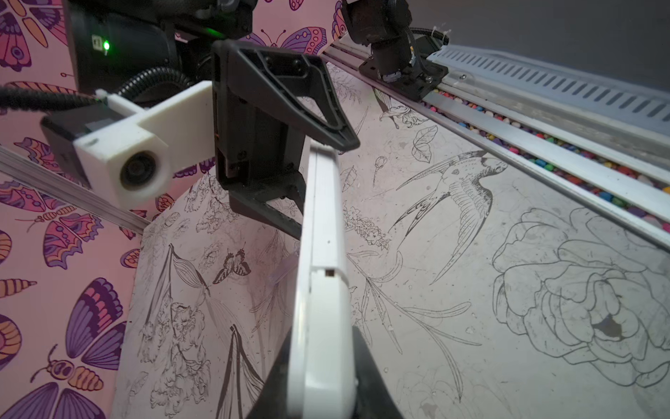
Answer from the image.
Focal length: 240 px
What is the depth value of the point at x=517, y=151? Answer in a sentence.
I'd say 29.8 cm.

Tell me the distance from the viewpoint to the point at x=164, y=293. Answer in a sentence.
It's 48.7 cm away.

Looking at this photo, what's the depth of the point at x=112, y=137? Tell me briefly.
About 11.1 cm from the camera.

